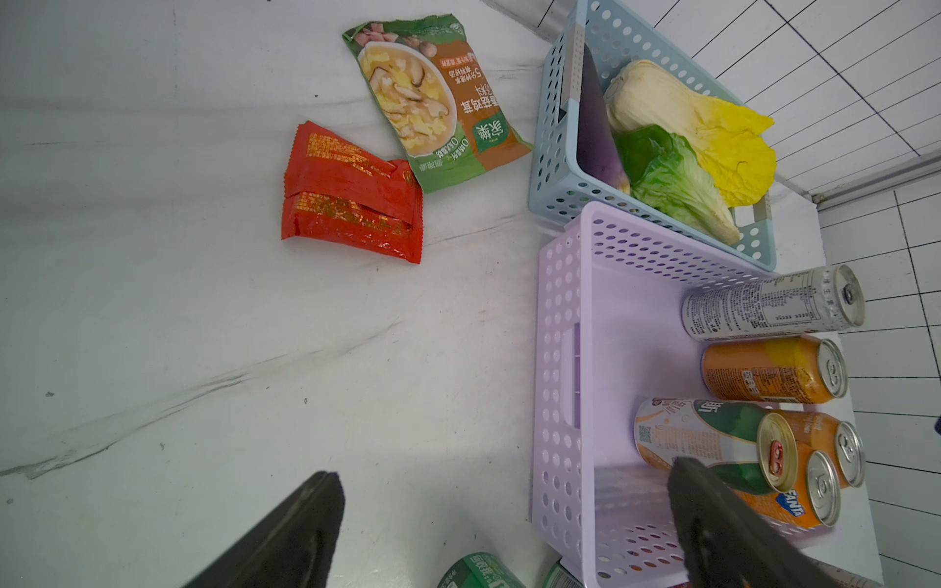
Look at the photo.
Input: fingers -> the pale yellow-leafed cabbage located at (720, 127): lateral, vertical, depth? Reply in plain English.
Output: I'd say 10.2 inches right, 3.1 inches up and 13.2 inches forward.
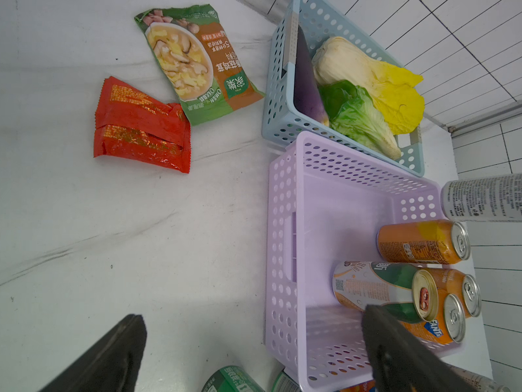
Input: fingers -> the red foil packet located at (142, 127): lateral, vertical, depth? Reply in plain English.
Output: I'd say 4.0 inches left, 1.7 inches up and 6.9 inches forward.
